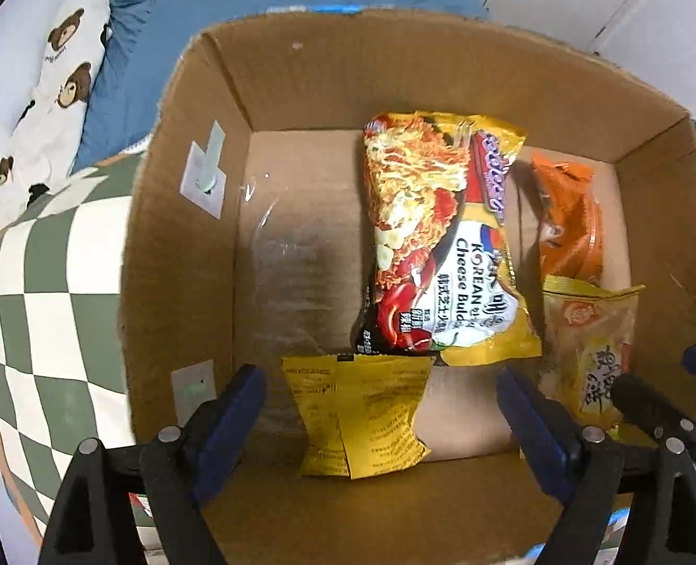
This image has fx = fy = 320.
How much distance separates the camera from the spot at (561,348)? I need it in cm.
16.0 centimeters

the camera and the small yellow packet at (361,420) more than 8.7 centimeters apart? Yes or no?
yes

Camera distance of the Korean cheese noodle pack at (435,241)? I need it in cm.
16.3 centimeters

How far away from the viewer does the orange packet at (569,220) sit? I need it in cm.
17.0 centimeters

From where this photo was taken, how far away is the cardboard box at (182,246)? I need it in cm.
14.0 centimeters

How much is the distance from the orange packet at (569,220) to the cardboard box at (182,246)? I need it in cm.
22.5 centimeters

